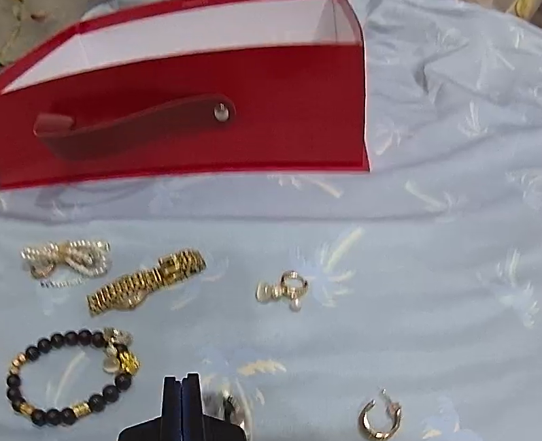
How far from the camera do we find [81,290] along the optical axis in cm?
22.6

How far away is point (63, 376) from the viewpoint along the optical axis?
181mm

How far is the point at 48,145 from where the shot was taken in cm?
27.0

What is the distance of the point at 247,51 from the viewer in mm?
246

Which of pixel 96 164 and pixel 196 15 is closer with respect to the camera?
pixel 96 164

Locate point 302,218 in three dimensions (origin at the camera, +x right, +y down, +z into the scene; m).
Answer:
(0.020, -0.002, 0.257)

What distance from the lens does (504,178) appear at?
279 millimetres

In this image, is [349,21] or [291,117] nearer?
[291,117]

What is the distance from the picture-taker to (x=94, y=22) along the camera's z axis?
437 mm

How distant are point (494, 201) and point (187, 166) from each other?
0.723 ft

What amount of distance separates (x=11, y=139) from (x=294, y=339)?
0.277m

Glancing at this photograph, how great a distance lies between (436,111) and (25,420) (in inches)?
15.08

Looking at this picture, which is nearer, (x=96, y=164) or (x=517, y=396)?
(x=517, y=396)

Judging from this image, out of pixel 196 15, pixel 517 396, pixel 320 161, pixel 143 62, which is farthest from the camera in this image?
pixel 196 15

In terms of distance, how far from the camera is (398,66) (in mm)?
440

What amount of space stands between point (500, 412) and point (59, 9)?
0.730 m

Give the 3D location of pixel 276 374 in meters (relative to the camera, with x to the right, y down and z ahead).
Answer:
(0.004, 0.068, 0.179)

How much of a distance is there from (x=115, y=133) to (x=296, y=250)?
0.145 meters

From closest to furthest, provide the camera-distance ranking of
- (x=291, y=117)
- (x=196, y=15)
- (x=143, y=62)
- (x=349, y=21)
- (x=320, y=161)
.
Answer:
(x=143, y=62) < (x=291, y=117) < (x=320, y=161) < (x=349, y=21) < (x=196, y=15)

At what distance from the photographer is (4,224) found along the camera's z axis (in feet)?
0.913

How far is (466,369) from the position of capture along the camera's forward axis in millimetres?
172

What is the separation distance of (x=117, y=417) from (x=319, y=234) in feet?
0.483

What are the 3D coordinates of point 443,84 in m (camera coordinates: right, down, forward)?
(0.178, -0.140, 0.386)
